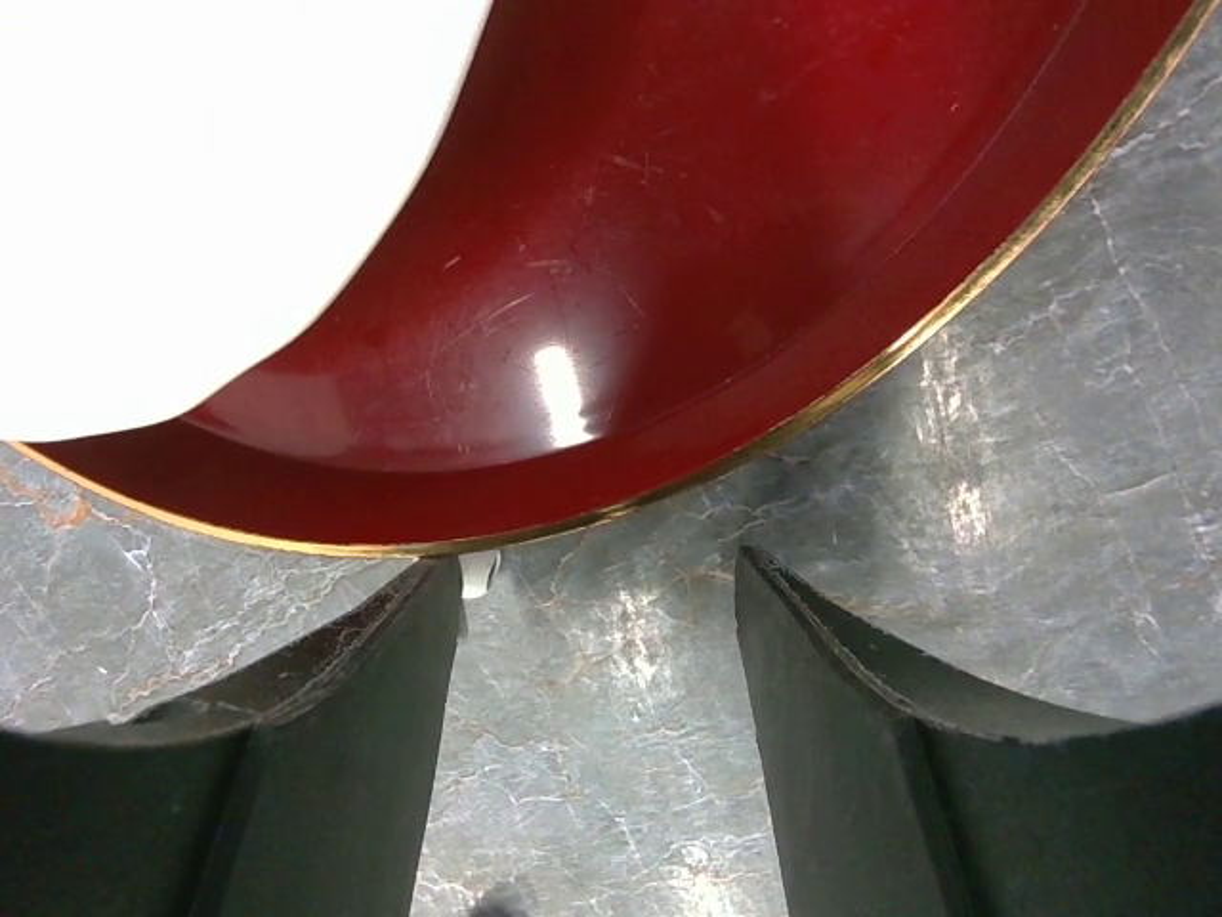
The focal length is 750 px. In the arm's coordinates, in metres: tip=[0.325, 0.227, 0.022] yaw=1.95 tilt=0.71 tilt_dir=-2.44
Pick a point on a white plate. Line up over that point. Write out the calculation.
White plate: pixel (210, 161)
Going straight down, the gripper lands at: (610, 548)
Gap right in the image ≈ -0.048 m
Gap up in the image ≈ 0.072 m
Image right, in the arm's axes = (cos(yaw), sin(yaw)) = (cos(1.95), sin(1.95)) = (-0.370, 0.929)
Image up, in the arm's axes = (-sin(yaw), cos(yaw)) = (-0.929, -0.370)
Move = gap right × image right + gap up × image up = -0.048 × (-0.370, 0.929) + 0.072 × (-0.929, -0.370) = (-0.049, -0.071) m
Goal = tip + move = (0.325, 0.227) + (-0.049, -0.071) = (0.276, 0.156) m
Distance to move = √((-0.049)² + (-0.071)²) = 0.086 m
Lined up before the move (within 0.02 m)? 0.086 ≥ 0.02, so no
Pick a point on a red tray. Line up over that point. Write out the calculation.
Red tray: pixel (690, 214)
Going straight down, the gripper lands at: (610, 548)
Gap right in the image ≈ 0.017 m
Gap up in the image ≈ 0.067 m
Image right, in the arm's axes = (cos(yaw), sin(yaw)) = (cos(1.95), sin(1.95)) = (-0.370, 0.929)
Image up, in the arm's axes = (-sin(yaw), cos(yaw)) = (-0.929, -0.370)
Move = gap right × image right + gap up × image up = 0.017 × (-0.370, 0.929) + 0.067 × (-0.929, -0.370) = (-0.069, -0.009) m
Goal = tip + move = (0.325, 0.227) + (-0.069, -0.009) = (0.256, 0.218) m
Distance to move = √((-0.069)² + (-0.009)²) = 0.070 m
Lined up before the move (within 0.02 m)? 0.070 ≥ 0.02, so no
